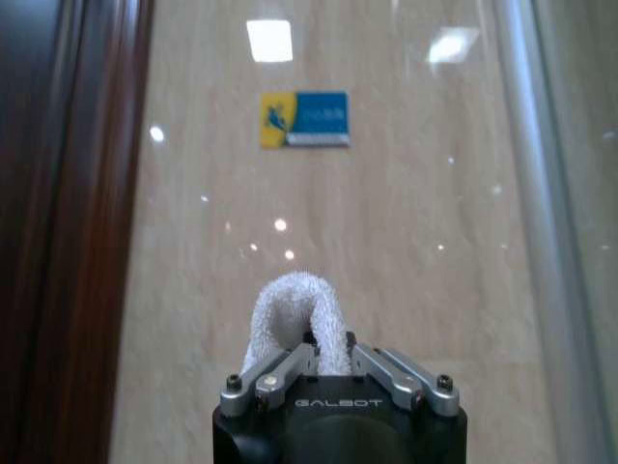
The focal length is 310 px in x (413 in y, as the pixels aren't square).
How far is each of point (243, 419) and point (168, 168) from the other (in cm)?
36.4

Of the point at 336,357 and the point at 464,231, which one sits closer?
the point at 336,357

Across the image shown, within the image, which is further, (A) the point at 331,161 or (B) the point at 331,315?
(A) the point at 331,161

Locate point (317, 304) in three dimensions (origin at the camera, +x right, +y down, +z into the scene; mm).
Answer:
(3, 29, 182)

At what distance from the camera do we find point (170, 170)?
41.8 centimetres

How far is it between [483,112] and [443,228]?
5.57 inches

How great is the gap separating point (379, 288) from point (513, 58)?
31.3 cm

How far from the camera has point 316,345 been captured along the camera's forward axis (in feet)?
0.570

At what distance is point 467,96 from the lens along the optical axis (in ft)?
1.425

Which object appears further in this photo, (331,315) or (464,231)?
(464,231)

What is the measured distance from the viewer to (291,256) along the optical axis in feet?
1.304

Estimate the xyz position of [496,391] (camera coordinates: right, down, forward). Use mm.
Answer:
(217, 134, 362)

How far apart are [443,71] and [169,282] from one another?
1.414 feet

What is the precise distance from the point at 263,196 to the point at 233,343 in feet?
0.473

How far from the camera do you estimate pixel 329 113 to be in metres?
0.431

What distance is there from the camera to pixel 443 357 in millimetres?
371

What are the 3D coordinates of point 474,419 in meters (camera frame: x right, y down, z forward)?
(0.188, 0.156, 0.356)

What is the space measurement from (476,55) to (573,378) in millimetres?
334

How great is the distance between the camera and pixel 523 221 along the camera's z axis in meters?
0.401

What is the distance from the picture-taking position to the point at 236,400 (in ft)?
0.395

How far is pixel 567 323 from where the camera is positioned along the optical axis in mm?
355
